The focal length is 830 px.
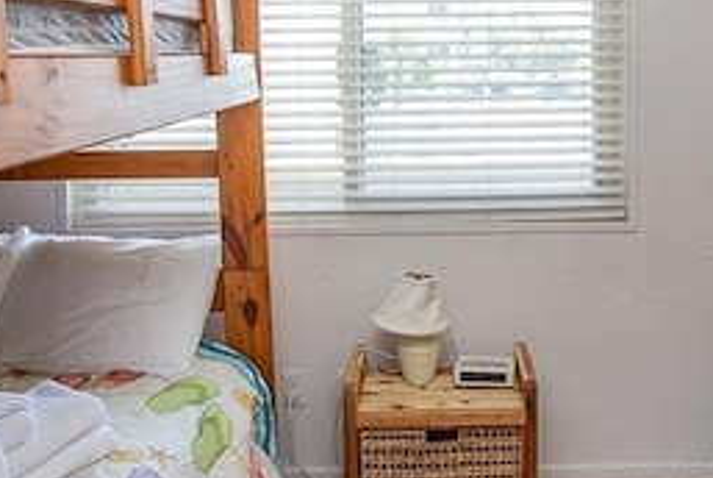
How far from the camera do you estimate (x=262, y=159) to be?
8.13 feet

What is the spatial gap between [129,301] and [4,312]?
0.34 meters

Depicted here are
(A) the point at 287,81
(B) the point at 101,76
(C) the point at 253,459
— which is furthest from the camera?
(A) the point at 287,81

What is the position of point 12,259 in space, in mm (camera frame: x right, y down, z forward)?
(-953, 41, 2541)

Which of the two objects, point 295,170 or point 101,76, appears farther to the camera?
point 295,170

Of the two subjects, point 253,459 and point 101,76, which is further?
point 253,459

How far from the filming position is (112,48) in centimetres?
140

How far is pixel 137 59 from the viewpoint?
4.67 feet

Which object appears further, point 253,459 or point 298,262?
point 298,262

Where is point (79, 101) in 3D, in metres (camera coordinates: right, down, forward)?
(-0.39, -0.20, 1.24)

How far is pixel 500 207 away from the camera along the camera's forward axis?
8.67ft

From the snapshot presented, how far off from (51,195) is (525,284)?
1529mm

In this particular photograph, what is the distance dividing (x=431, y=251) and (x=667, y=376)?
2.86 feet

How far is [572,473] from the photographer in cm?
277

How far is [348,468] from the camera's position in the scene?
242 cm

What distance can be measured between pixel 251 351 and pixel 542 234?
95cm

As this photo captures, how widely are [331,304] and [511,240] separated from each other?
0.61 meters

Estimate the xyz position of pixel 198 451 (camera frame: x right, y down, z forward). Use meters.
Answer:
(-0.33, 0.45, 1.97)

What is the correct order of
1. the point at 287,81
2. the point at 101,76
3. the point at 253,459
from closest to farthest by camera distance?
the point at 101,76
the point at 253,459
the point at 287,81

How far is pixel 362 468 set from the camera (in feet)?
7.93

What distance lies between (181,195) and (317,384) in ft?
2.45

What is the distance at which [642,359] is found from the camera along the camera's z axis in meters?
2.69

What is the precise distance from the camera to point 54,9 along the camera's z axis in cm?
124
